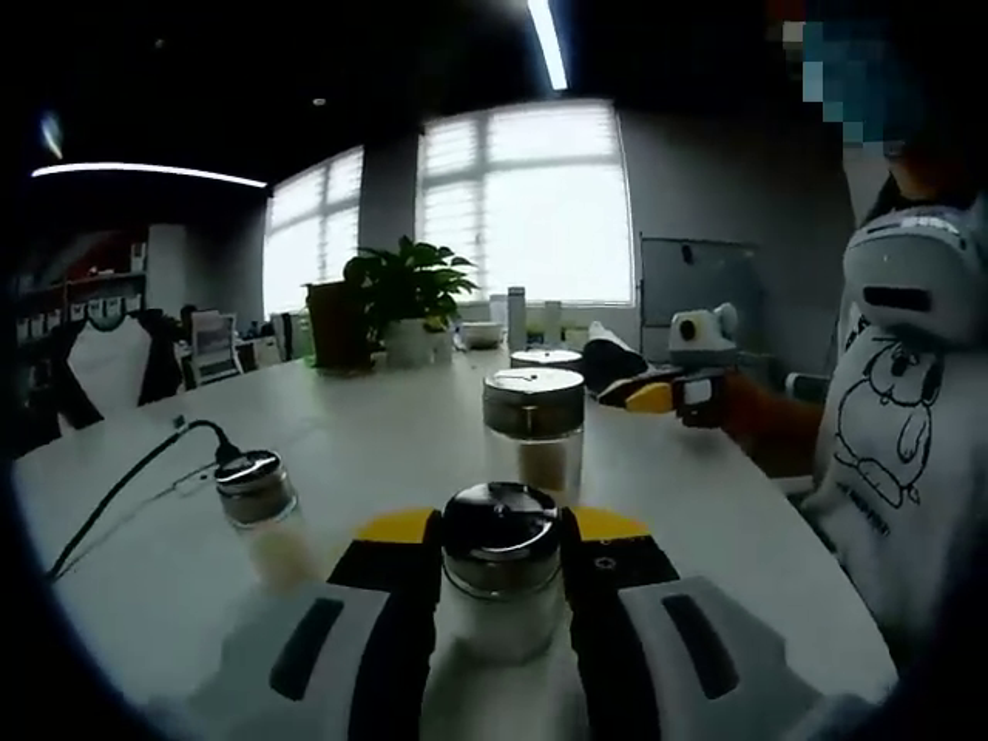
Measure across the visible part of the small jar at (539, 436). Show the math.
Actual size ≈ 4.8 cm
Edges: (487, 436), (581, 436)
Apparent size = 581 - 487 = 94 px
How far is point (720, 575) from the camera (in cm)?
14.3
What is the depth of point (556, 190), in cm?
224.2
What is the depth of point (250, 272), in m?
3.176
